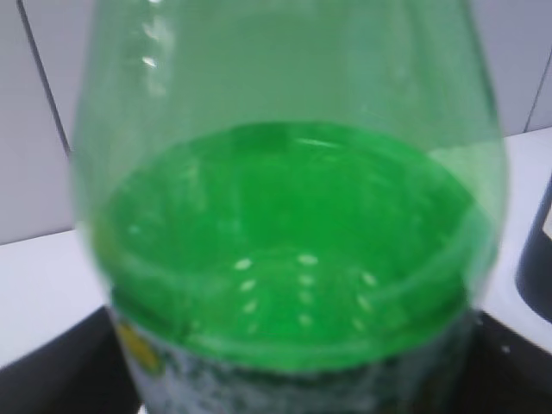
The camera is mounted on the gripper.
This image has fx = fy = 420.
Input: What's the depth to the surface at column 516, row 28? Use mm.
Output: Maybe 350 mm.
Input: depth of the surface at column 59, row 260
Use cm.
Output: Roughly 27.4 cm from the viewpoint.
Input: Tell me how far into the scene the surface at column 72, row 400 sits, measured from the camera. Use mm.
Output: About 72 mm.
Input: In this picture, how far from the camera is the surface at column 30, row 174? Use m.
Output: Estimated at 0.275 m.
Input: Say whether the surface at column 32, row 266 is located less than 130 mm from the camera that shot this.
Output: No
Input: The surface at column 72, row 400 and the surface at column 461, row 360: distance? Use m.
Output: Roughly 0.076 m.
